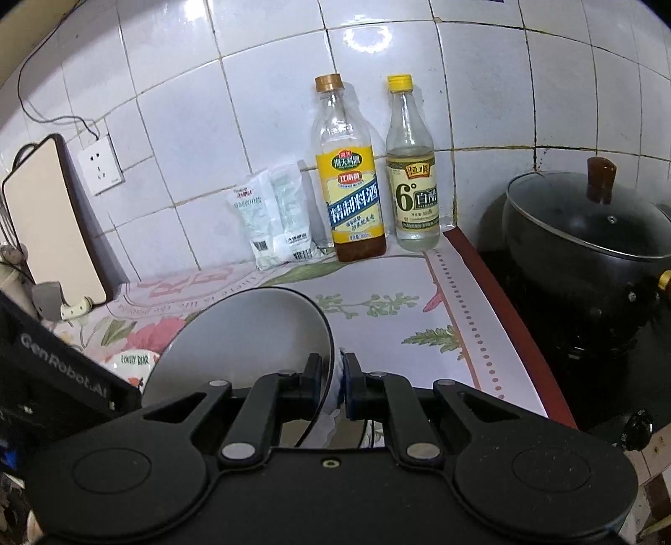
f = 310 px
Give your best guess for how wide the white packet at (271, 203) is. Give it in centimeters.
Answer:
Around 9.2 cm
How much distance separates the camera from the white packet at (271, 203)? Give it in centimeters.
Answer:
Around 42.8 cm
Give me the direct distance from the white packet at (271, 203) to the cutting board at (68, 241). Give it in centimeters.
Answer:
Around 42.7 cm
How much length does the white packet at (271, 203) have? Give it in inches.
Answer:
Around 5.4 in
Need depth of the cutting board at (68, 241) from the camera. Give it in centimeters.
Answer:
Around 44.3 cm
